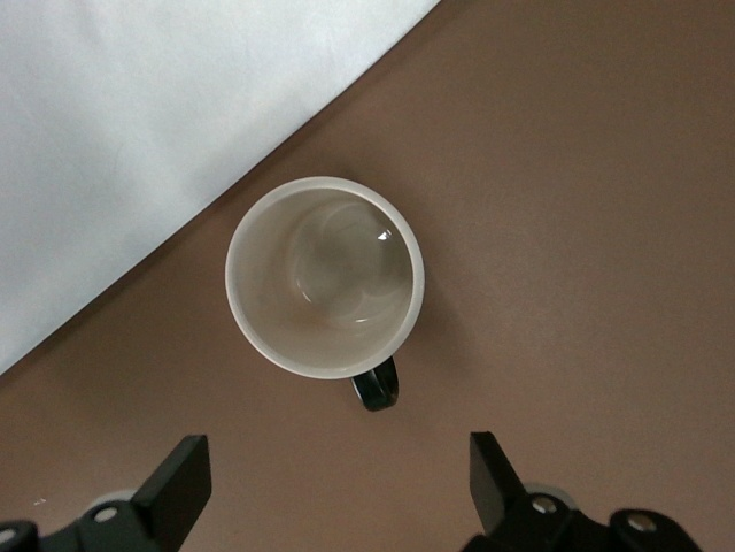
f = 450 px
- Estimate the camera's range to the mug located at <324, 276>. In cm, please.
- That's 29.3 cm.
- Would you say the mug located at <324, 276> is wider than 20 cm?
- no
